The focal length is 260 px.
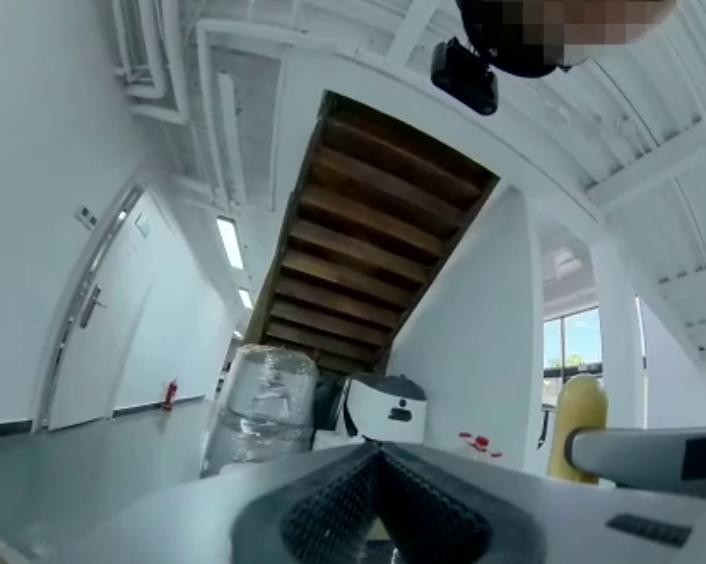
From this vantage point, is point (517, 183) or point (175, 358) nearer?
point (517, 183)

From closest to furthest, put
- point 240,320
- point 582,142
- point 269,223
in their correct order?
point 582,142 → point 269,223 → point 240,320

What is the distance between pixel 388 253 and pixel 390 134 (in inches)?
34.18

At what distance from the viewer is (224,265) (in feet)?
13.26

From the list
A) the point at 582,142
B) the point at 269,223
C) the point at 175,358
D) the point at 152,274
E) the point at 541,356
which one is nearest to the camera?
the point at 541,356

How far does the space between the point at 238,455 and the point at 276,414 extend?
0.31 m

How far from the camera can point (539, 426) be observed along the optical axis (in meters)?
0.90

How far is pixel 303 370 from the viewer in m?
1.47

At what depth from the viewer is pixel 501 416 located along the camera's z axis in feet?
3.40

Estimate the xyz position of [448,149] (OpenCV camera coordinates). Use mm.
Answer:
(612, -896, 1584)

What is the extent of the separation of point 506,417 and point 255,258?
3.60 m

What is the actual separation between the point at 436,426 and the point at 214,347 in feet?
12.13

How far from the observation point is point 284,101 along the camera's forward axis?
1.39 meters

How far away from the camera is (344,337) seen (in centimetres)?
244.1

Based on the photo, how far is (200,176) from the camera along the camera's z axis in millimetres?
2196

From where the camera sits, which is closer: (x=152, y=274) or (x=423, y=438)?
(x=423, y=438)

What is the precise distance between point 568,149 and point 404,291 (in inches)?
64.77

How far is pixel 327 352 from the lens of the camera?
8.235 ft

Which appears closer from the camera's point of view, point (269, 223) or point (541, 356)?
point (541, 356)

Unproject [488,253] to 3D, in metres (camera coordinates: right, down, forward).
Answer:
(0.921, -0.214, 1.649)

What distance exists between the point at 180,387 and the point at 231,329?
49.04 inches

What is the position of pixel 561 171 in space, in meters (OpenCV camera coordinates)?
(1.433, -0.835, 1.456)

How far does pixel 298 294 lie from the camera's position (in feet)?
7.19
